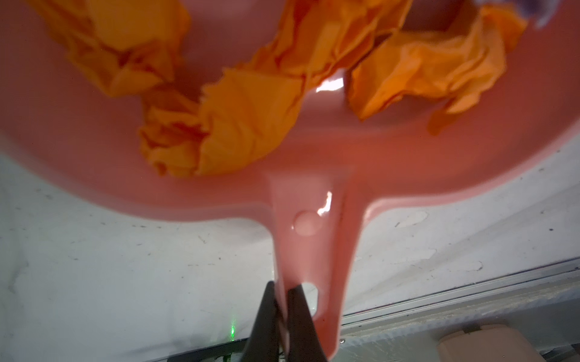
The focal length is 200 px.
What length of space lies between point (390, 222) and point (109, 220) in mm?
151

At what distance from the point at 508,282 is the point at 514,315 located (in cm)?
12.0

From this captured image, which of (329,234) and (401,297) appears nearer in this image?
(329,234)

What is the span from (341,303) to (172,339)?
0.238 metres

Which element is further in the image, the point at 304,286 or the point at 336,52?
the point at 304,286

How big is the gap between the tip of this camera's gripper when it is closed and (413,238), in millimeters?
95

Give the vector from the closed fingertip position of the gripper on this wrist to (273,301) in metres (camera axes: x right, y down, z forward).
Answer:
(-0.003, -0.006, -0.014)

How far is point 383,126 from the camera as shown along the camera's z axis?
3.02 inches

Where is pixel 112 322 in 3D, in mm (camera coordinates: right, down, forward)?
(-156, 122, 185)

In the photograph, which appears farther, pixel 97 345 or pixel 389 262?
pixel 97 345

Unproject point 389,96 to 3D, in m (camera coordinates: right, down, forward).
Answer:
(0.032, -0.024, 0.063)

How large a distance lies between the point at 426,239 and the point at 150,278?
187mm

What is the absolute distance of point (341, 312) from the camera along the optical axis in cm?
8.3

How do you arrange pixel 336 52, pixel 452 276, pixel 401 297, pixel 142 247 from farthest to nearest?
pixel 401 297 > pixel 452 276 > pixel 142 247 > pixel 336 52

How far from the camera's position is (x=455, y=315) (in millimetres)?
246

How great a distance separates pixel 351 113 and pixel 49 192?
12.9 cm

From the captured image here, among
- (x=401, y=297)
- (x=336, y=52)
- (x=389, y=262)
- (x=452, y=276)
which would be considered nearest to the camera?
(x=336, y=52)

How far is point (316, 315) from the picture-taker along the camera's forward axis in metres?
0.096

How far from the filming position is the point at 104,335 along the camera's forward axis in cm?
20.4

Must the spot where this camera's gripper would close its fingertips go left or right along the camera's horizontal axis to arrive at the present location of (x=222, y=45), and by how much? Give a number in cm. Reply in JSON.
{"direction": "left", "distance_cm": 1.7}

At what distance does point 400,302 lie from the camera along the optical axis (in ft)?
0.712

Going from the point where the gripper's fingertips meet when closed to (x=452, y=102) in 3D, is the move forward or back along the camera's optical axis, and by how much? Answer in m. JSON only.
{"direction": "back", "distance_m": 0.034}

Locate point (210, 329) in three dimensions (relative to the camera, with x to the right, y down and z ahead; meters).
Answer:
(-0.078, 0.149, 0.216)

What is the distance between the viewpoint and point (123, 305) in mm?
164

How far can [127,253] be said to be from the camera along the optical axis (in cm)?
12.1

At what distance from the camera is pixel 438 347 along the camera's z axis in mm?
312

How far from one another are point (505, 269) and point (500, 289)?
61 millimetres
